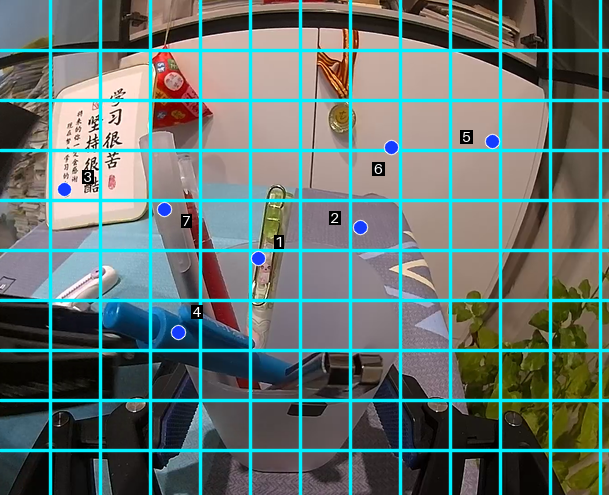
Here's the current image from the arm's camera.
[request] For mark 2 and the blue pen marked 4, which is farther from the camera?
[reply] Mark 2
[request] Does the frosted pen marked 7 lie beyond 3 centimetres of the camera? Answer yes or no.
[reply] Yes
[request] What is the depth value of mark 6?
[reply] 54.4 centimetres
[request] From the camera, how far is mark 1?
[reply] 10.5 centimetres
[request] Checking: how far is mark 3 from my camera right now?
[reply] 29.9 centimetres
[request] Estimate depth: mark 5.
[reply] 48.0 centimetres
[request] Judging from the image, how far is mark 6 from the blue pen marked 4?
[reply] 57.9 centimetres
